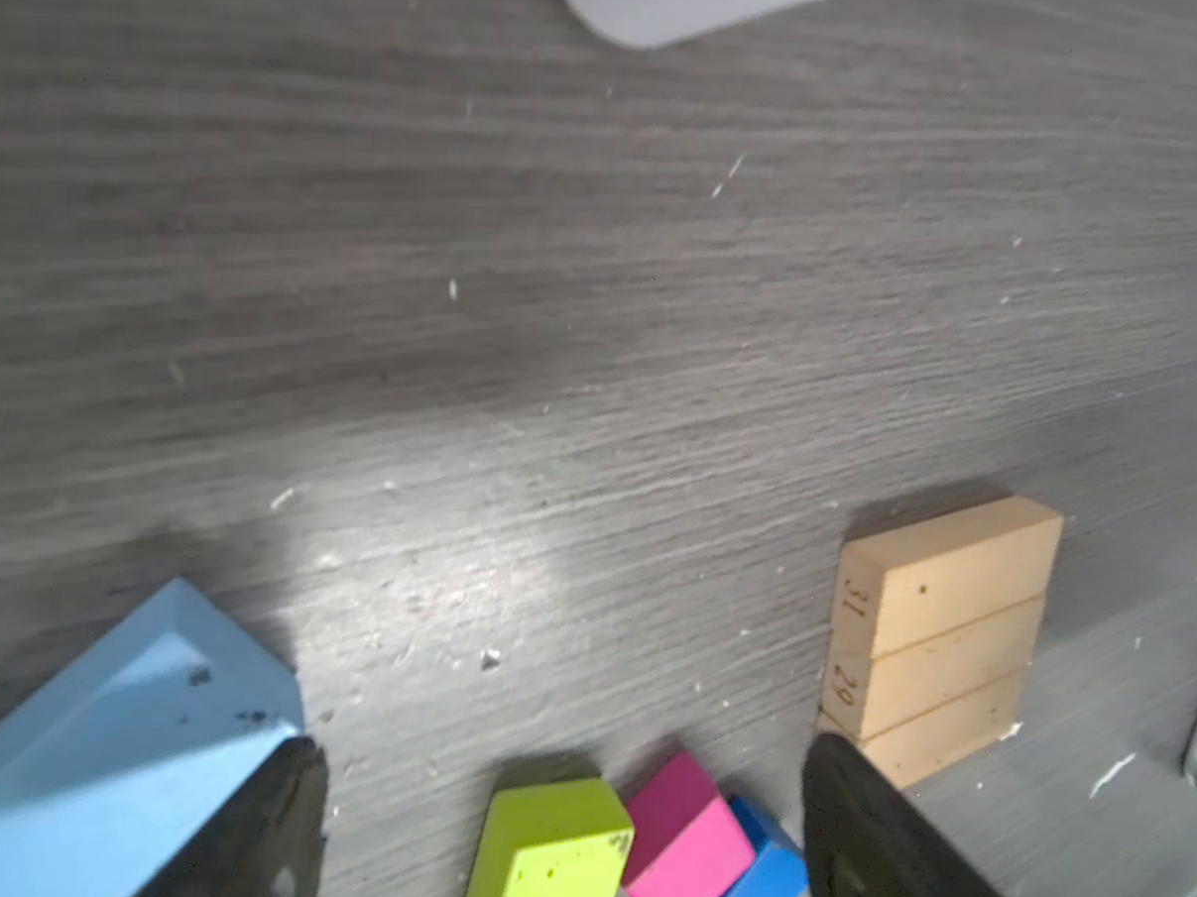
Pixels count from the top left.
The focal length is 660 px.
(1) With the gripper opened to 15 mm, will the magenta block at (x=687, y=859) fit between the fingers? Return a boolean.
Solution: False
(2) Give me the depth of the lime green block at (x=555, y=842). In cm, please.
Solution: 13.7
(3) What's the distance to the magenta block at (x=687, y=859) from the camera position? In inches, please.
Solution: 6.2
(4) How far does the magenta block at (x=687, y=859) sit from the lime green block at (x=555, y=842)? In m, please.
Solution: 0.041
